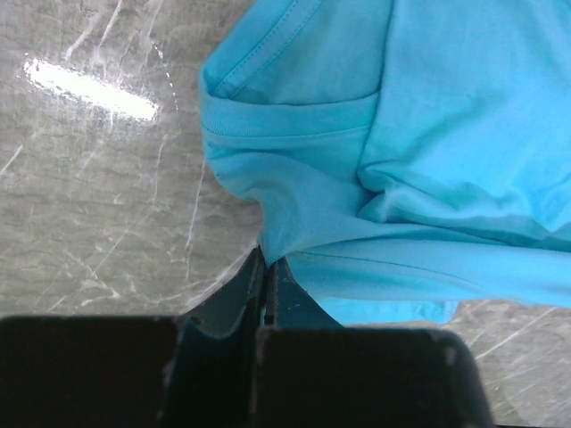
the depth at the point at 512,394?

about 41.7 centimetres

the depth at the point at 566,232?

about 24.4 centimetres

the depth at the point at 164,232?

about 20.4 centimetres

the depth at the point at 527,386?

about 41.3 centimetres

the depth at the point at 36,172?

about 17.2 centimetres

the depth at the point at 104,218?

about 19.2 centimetres

